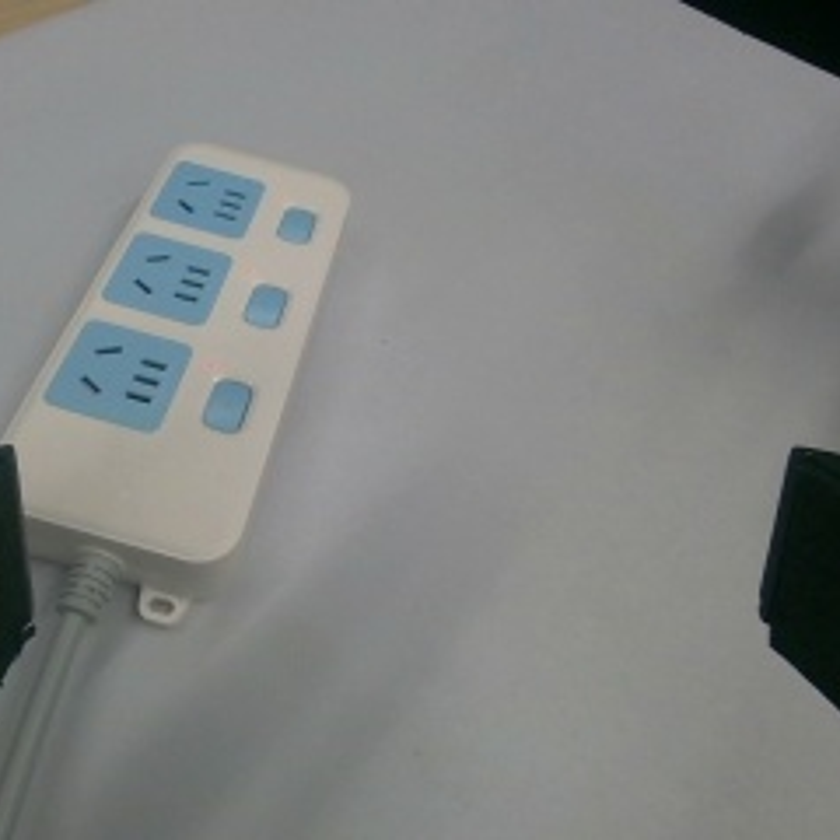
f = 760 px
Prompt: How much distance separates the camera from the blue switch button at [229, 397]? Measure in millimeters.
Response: The camera is 228 mm from the blue switch button at [229, 397].

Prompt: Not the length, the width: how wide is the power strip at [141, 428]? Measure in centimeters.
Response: Around 7.0 cm across.

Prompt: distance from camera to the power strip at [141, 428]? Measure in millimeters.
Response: The camera is 216 mm from the power strip at [141, 428].

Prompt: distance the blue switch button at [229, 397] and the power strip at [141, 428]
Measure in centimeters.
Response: Straight line: 2.8 cm.

